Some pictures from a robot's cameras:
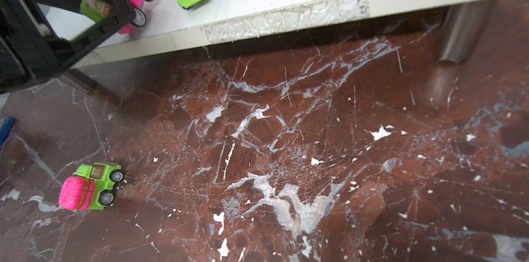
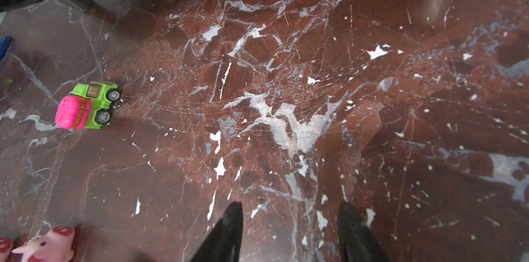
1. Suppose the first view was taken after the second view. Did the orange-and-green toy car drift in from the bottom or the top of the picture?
The top
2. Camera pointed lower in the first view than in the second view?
No
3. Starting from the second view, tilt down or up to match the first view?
Up
